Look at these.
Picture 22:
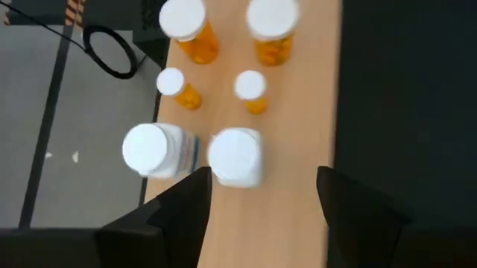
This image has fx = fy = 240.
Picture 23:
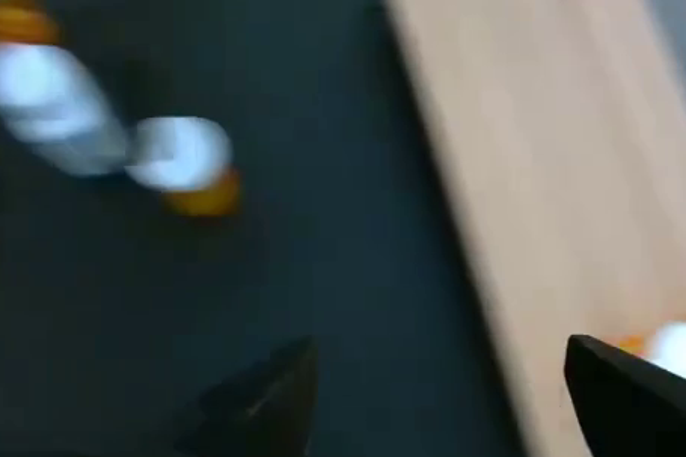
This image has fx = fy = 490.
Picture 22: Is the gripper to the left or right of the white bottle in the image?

right

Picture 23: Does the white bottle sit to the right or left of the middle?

left

